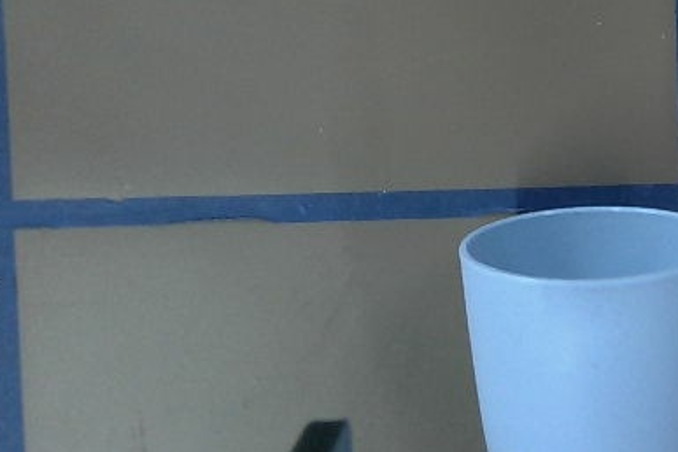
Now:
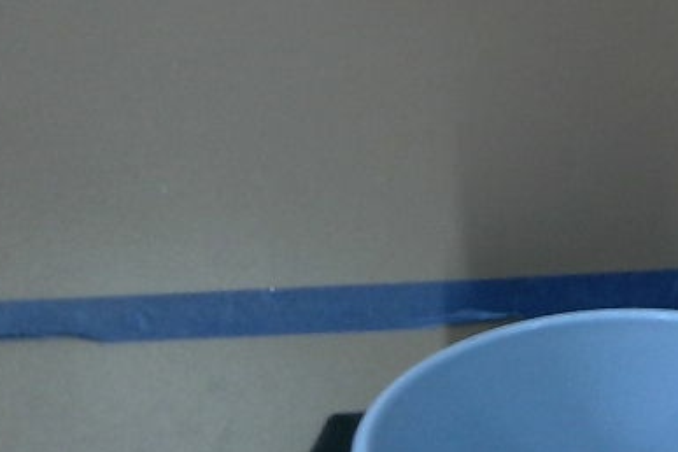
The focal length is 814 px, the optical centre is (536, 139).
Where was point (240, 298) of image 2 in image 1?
[364, 197]
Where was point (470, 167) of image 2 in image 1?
[505, 121]
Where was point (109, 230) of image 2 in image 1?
[285, 153]
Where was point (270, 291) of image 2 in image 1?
[383, 193]
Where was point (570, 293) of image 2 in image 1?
[561, 197]
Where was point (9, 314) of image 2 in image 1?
[218, 204]
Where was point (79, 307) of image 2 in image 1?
[263, 200]
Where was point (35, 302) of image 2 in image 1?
[236, 197]
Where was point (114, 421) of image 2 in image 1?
[281, 271]
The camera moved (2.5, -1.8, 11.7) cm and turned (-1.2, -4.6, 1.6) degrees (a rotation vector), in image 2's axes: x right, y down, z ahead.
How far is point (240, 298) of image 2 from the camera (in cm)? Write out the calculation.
In image 1: (364, 197)
Lens distortion: small
Corrected for the turn = (364, 197) rotated by (1.2, 4.6, -1.6) degrees = (433, 183)
Disparity in x = 433 - 240 = 193 px
Pixels from centre = 433 - 536 = -103 px
Depth = (focal length * move right - pixels from centre * move ahead) / disparity = (814 * 2.5 - (-103) * 11.7) / 193 = (2035 - (-1205.1)) / 193 = 3240.1 / 193 = 16.8 cm
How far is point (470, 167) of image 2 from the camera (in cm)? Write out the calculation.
In image 1: (505, 121)
Lens distortion: small
Corrected for the turn = (505, 121) rotated by (1.2, 4.6, -1.6) degrees = (570, 104)
Disparity in x = 570 - 470 = 100 px
Pixels from centre = 570 - 536 = 34 px
Depth = (focal length * move right - pixels from centre * move ahead) / disparity = (814 * 2.5 - 34 * 11.7) / 100 = (2035 - 397.8) / 100 = 1637.2 / 100 = 16.4 cm
